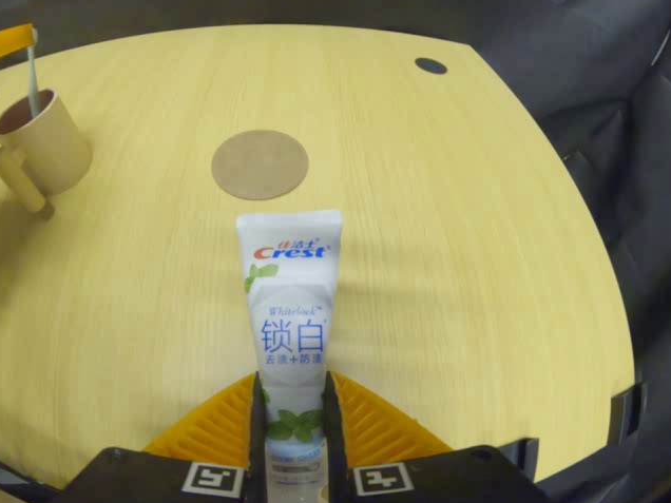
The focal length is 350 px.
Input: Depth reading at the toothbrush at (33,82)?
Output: about 0.166 m
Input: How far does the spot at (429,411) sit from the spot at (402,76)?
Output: about 0.450 m
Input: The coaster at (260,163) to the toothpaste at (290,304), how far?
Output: about 0.213 m
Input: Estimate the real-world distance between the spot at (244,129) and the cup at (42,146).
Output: about 0.207 m
